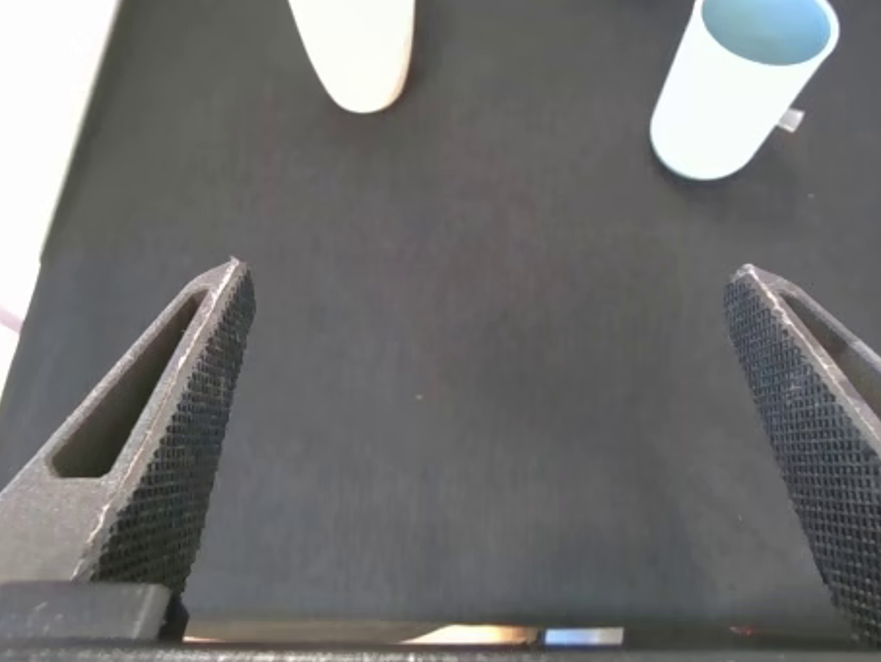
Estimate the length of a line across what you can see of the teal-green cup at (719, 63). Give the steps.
Actual size ≈ 6.7 cm
Edges: (684, 37), (785, 111)
Apparent size = √((785 - 684)² + (111 - 37)²) = 125 px
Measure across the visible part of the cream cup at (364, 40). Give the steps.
Actual size ≈ 6.9 cm
Edges: (301, 40), (412, 40)
Apparent size = 412 - 301 = 111 px
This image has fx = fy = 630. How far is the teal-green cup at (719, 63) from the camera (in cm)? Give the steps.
Distance = focal length · actual size / apparent size = 630 · 6.7 / 125 = 33.8 cm
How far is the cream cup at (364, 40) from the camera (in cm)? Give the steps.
Distance = focal length · actual size / apparent size = 630 · 6.9 / 111 = 39.2 cm
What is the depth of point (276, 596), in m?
0.30
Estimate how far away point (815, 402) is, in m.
0.10
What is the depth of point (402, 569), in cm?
30.5
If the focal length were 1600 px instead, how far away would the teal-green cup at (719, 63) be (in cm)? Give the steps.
Distance = focal length · actual size / apparent size = 1600 · 6.7 / 125 = 85.8 cm
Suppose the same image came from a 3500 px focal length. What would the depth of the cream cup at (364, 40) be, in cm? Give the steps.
Distance = focal length · actual size / apparent size = 3500 · 6.9 / 111 = 217.6 cm
